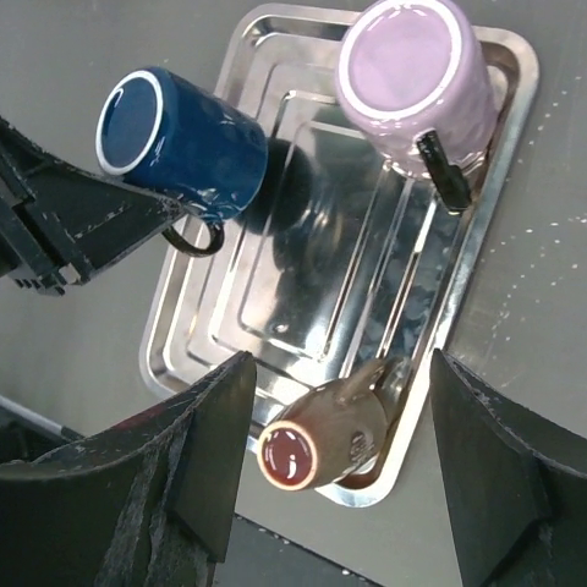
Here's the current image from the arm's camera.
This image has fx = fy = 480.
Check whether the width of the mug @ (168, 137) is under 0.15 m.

yes

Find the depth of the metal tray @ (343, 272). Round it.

37 cm, roughly.

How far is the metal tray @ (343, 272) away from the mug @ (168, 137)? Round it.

Around 15 cm.

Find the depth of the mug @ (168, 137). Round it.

29 cm or so.

